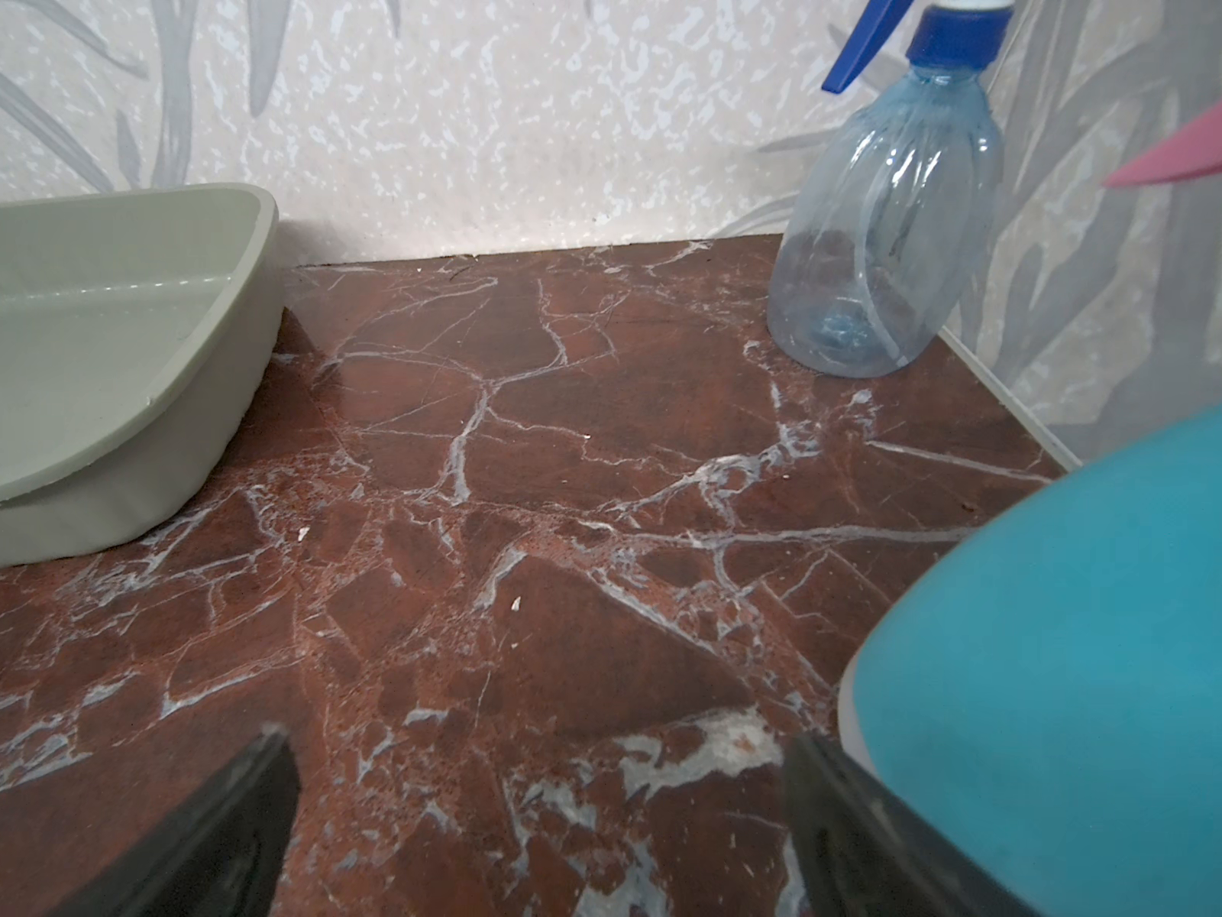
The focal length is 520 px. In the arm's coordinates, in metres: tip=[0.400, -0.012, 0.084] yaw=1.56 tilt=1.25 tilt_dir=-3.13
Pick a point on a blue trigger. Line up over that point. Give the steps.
Blue trigger: pixel (870, 43)
Where the gripper would land: (559, 850)
Gap right in the image ≈ 0.123 m
Gap up in the image ≈ 0.203 m
Image right, in the arm's axes = (cos(yaw), sin(yaw)) = (cos(1.56), sin(1.56)) = (0.011, 1.000)
Image up, in the arm's axes = (-sin(yaw), cos(yaw)) = (-1.000, 0.011)
Move = gap right × image right + gap up × image up = 0.123 × (0.011, 1.000) + 0.203 × (-1.000, 0.011) = (-0.202, 0.125) m
Goal = tip + move = (0.400, -0.012) + (-0.202, 0.125) = (0.198, 0.113) m
Distance to move = √((-0.202)² + 0.125²) = 0.238 m
Lined up before moving (within 0.02 m)? 0.238 ≥ 0.02, so no
